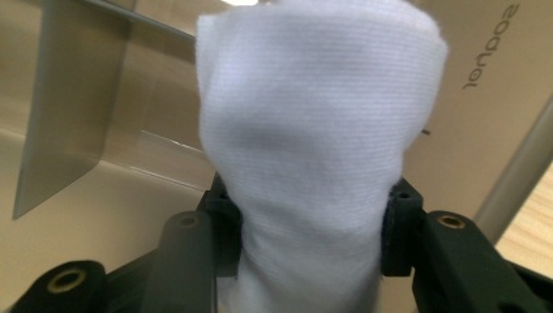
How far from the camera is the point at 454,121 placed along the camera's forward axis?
84 millimetres

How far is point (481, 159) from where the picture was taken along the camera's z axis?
71 millimetres

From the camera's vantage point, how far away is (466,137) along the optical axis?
0.078 m

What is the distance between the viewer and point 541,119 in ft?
0.199

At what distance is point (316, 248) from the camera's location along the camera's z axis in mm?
70

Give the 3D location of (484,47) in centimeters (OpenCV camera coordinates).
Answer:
(6.0, -3.1, 8.1)

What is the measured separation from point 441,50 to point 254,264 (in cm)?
6.8

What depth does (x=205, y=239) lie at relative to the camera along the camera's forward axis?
6.3cm

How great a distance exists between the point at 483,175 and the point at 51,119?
0.127m

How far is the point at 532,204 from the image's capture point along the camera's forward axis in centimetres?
15.9

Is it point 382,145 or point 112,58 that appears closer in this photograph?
point 382,145

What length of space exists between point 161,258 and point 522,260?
0.672 feet

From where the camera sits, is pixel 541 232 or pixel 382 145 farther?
pixel 541 232

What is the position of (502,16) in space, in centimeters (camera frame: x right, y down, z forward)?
(6.3, -3.9, 7.9)

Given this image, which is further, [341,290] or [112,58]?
[112,58]

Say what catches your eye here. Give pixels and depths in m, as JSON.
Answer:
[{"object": "white cloth roll", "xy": [313, 142], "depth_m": 0.058}]

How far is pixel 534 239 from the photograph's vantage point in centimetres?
16.3
